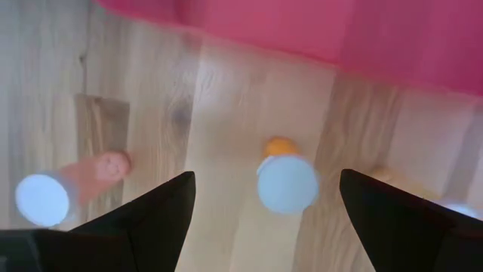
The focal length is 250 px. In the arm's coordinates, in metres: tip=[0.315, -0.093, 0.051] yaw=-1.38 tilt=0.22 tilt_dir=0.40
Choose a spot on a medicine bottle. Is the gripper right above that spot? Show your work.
Medicine bottle: at (287, 184)
Where the gripper would land: (266, 181)
Offset right in the image ≈ 0.008 m
Offset up in the image ≈ -0.001 m
Image right, in the arm's axes = (cos(yaw), sin(yaw)) = (cos(-1.38), sin(-1.38)) = (0.190, -0.982)
Image up, in the arm's axes = (-sin(yaw), cos(yaw)) = (0.982, 0.190)
Move = offset right × image right + offset up × image up = 0.008 × (0.190, -0.982) + (-0.001) × (0.982, 0.190) = (0.001, -0.008) m
Target = tip + move = (0.315, -0.093) + (0.001, -0.008) = (0.316, -0.101) m
Length of the move = √(0.001² + (-0.008)²) = 0.008 m
Lined up (within 0.02 m)? 0.008 < 0.02, so yes
